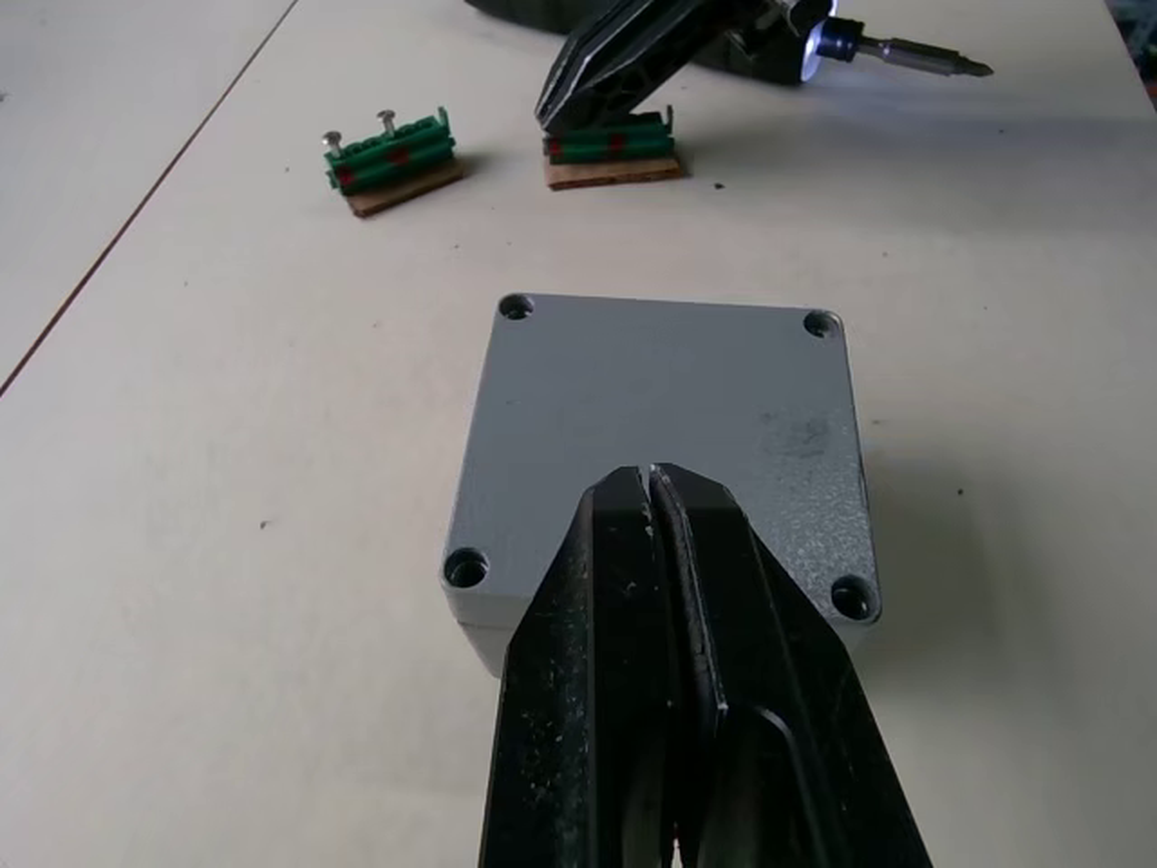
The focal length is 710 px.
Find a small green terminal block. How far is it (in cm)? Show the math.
Pixel: (640, 136)
Endpoints: (546, 156), (670, 131)
Size in pixels = √((670 - 546)² + (156 - 131)²) = 126 px
Physical size ≈ 4.7 cm
Distance = focal length · physical size / size in pixels = 710 · 4.7 / 126 = 26.5 cm
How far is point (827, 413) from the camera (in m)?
0.138
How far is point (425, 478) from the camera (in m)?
0.198
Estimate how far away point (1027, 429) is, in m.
0.200
